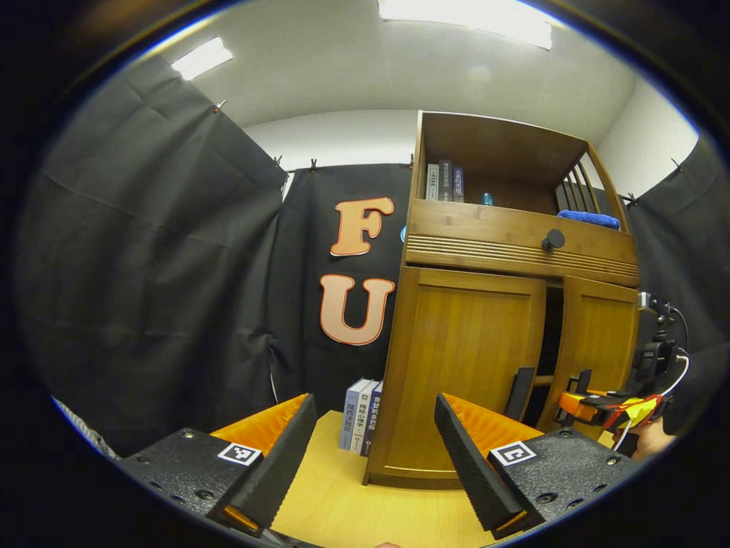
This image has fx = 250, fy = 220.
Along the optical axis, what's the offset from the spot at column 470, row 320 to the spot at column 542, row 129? ~8.9cm
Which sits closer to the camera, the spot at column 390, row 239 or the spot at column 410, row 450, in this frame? the spot at column 410, row 450
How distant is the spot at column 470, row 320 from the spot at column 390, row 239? ~69.9cm
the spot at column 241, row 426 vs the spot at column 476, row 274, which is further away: the spot at column 476, row 274
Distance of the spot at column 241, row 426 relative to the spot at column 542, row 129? ~98.8cm
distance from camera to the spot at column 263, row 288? ~96.5cm
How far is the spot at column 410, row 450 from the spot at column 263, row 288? ~85.9cm
